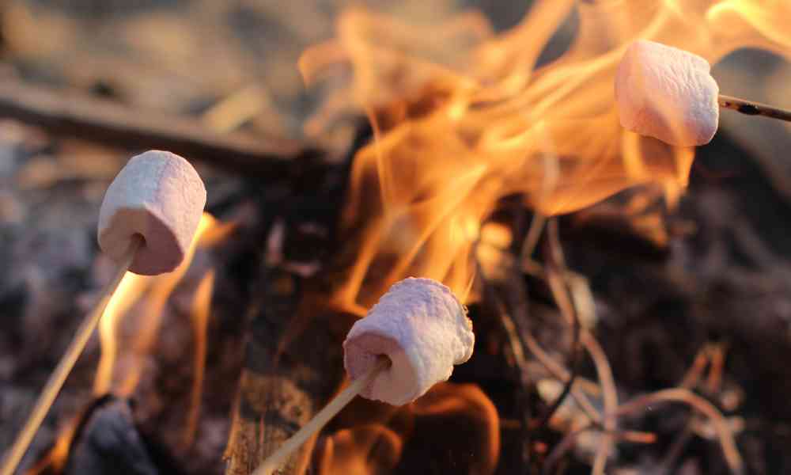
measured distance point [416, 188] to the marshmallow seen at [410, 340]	10.7cm
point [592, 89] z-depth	34.8cm
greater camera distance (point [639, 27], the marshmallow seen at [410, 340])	Point [639, 27]
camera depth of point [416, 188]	35.8cm
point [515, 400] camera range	32.6cm
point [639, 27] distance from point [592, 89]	2.6cm
